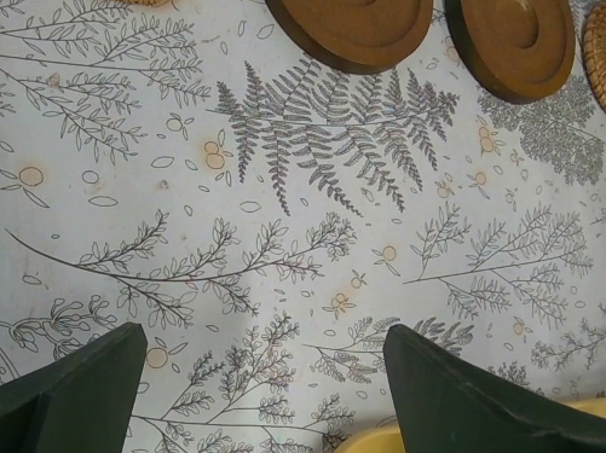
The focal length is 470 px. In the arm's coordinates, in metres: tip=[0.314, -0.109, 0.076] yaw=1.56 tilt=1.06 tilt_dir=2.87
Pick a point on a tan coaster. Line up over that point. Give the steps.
Tan coaster: at (605, 40)
Going straight down, the gripper lands at: (202, 334)
Error right in the image ≈ 0.305 m
Error up in the image ≈ 0.221 m
Image right, in the arm's axes = (cos(yaw), sin(yaw)) = (cos(1.56), sin(1.56)) = (0.011, 1.000)
Image up, in the arm's axes = (-sin(yaw), cos(yaw)) = (-1.000, 0.011)
Move = error right * image right + error up * image up = 0.305 * (0.011, 1.000) + 0.221 * (-1.000, 0.011) = (-0.218, 0.307) m
Goal = tip + move = (0.314, -0.109) + (-0.218, 0.307) = (0.096, 0.198) m
Length of the move = sqrt((-0.218)^2 + 0.307^2) = 0.377 m
Lined up before the move (within 0.02 m)? 0.377 >= 0.02, so no
